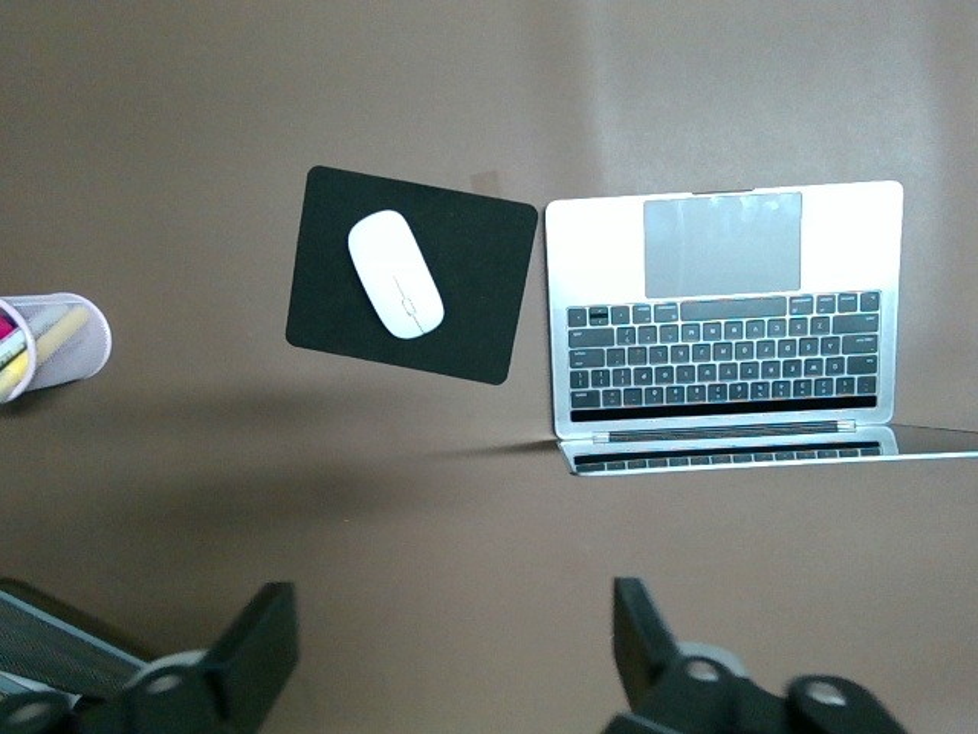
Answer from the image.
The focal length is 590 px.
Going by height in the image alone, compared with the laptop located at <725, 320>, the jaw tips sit lower.
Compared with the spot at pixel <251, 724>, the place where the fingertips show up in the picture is higher.
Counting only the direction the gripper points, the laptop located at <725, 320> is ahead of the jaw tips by 36cm.
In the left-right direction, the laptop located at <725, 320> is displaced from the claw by 21cm to the right.
